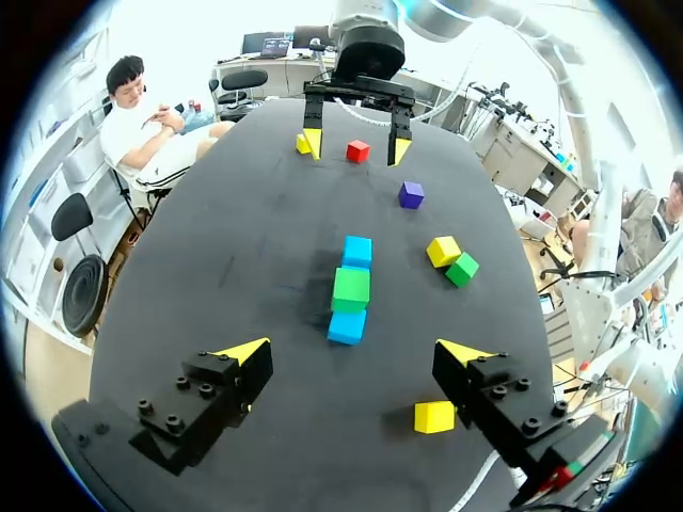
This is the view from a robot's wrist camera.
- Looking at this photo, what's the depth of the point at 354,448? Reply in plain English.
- In this image, the depth of the point at 354,448 is roughly 160 mm.
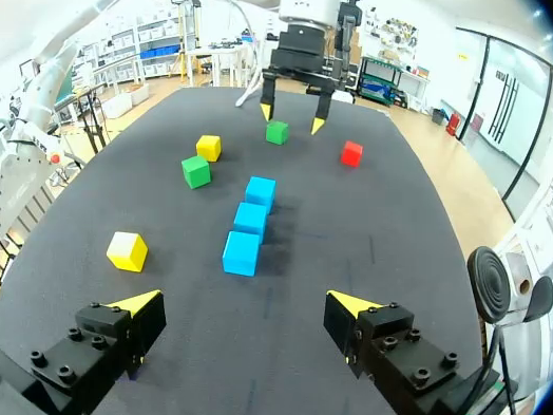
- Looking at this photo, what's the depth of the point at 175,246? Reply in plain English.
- In this image, the depth of the point at 175,246 is roughly 222 mm.
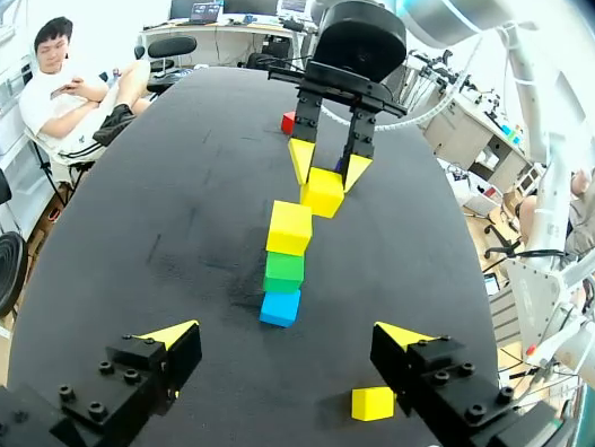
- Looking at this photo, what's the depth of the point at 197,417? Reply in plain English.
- In this image, the depth of the point at 197,417 is roughly 142 mm.
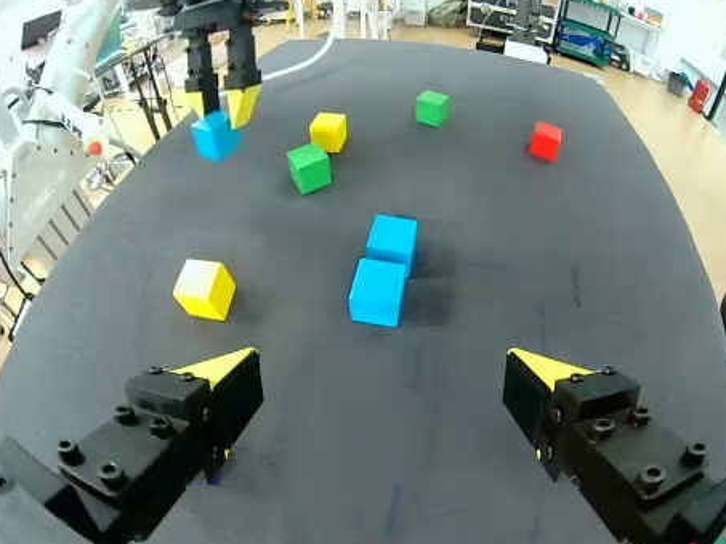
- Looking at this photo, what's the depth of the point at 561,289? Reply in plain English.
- In this image, the depth of the point at 561,289 is roughly 225 mm.
